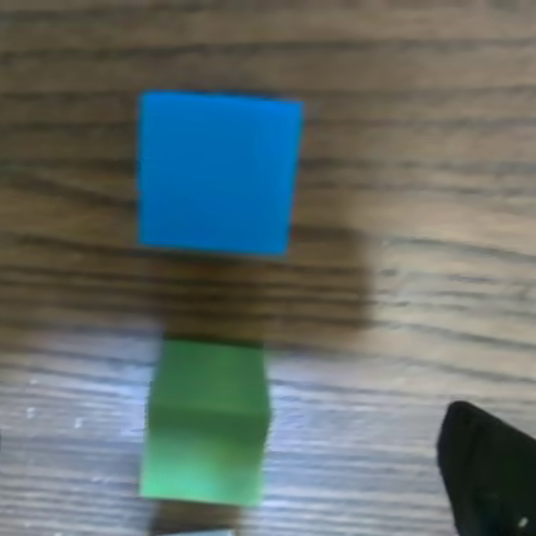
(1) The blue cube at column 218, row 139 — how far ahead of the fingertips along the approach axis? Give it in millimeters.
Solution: 7 millimeters.
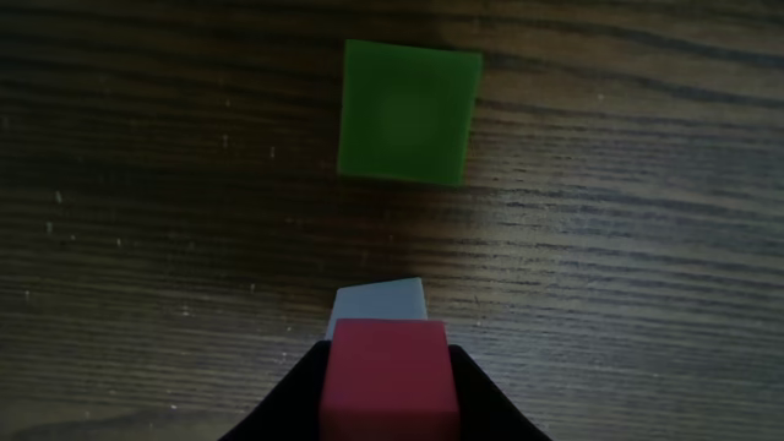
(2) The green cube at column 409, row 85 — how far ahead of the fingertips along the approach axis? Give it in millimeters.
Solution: 8 millimeters.
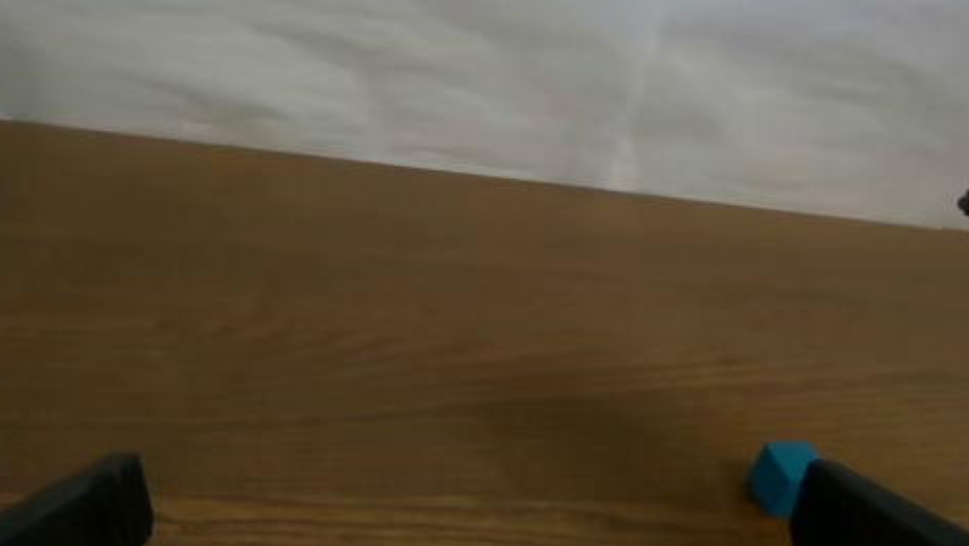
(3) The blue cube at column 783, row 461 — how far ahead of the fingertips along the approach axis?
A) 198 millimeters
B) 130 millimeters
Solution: A)
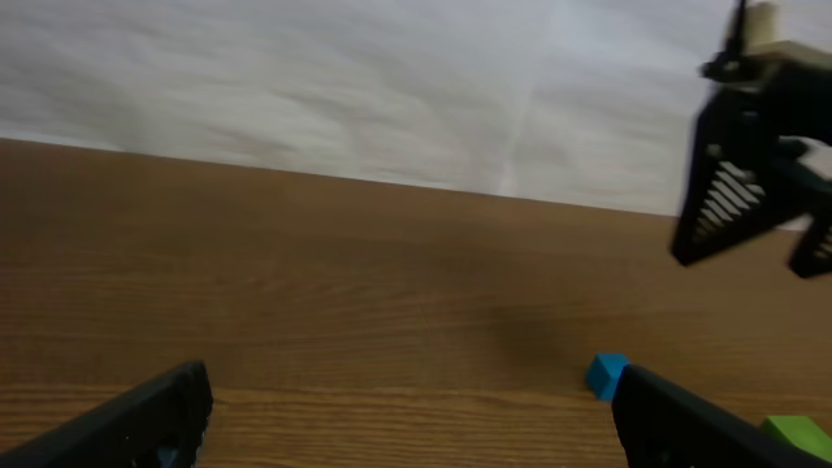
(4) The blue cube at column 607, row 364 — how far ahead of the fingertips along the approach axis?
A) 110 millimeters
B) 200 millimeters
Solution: B)
